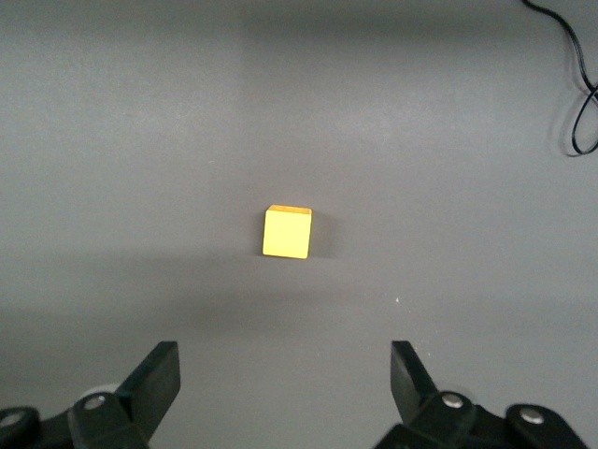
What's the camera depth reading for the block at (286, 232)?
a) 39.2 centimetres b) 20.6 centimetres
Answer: a)
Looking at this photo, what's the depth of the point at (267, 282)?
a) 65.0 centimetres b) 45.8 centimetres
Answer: b)
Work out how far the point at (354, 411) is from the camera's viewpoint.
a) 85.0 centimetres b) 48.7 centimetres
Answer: b)
